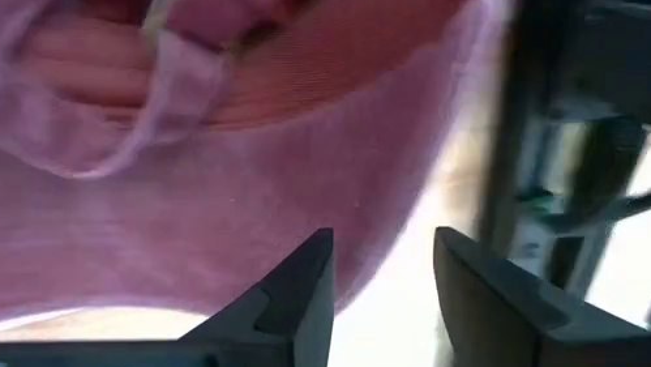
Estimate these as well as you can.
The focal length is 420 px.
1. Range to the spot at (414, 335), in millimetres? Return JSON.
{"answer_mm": 228}
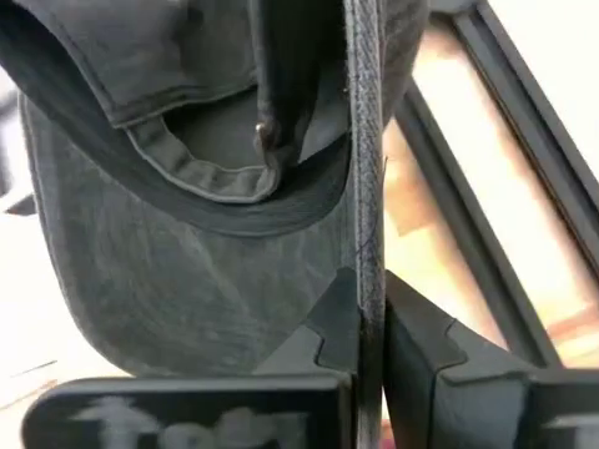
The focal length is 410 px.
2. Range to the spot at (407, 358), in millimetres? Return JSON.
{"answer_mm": 72}
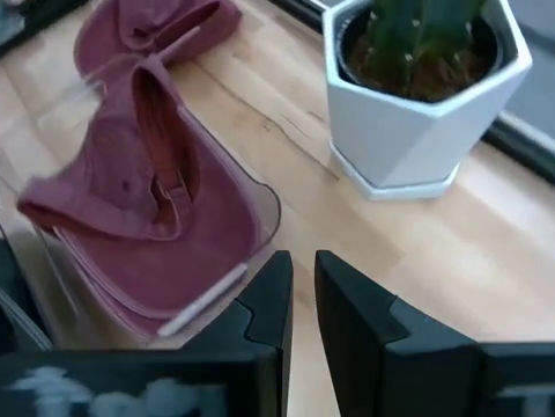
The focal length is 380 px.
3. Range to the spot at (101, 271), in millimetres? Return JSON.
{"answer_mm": 306}
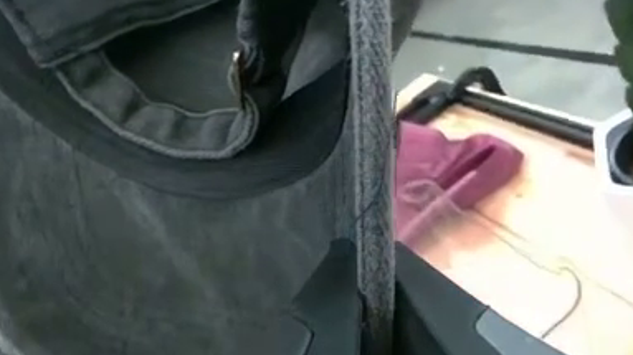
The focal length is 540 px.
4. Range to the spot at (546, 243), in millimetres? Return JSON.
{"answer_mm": 531}
